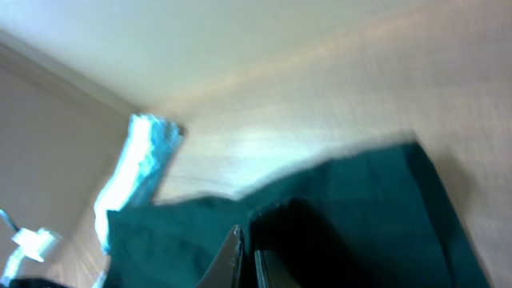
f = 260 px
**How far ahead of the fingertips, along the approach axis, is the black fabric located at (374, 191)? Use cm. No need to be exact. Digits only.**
9

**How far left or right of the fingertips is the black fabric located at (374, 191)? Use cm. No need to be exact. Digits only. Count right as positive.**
+9

